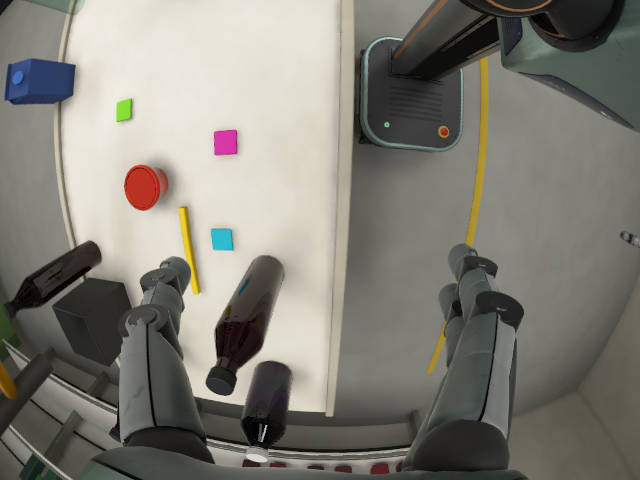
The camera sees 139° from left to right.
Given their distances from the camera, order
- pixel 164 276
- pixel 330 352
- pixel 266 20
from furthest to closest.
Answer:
1. pixel 330 352
2. pixel 266 20
3. pixel 164 276

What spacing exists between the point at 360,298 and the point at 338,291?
97.5 cm

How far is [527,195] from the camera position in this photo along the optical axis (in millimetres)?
1213

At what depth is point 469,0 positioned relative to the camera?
0.329ft

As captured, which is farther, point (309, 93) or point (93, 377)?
point (93, 377)

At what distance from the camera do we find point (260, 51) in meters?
0.382

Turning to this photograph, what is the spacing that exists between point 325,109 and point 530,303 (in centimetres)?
200.5

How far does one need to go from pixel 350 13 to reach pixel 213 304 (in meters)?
0.665

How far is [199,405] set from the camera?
6.170ft

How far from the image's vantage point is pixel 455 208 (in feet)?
4.136

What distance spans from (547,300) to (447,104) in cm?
173.1

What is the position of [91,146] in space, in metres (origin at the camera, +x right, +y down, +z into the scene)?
(-0.547, -0.224, 0.435)

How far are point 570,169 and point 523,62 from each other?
1.761 metres

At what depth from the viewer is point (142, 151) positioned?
445 millimetres

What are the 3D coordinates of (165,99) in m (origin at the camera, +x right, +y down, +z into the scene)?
(-0.307, -0.279, 0.409)

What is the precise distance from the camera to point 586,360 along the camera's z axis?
1.829 m

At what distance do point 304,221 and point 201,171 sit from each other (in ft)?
0.736

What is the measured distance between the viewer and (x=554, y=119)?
1033 mm

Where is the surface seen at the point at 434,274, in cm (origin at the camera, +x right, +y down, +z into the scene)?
(65.2, 19.7, 139.7)

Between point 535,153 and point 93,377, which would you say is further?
point 93,377

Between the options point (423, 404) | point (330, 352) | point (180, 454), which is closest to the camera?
point (180, 454)

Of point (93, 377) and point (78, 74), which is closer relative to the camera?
point (78, 74)

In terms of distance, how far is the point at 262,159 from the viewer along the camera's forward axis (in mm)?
454
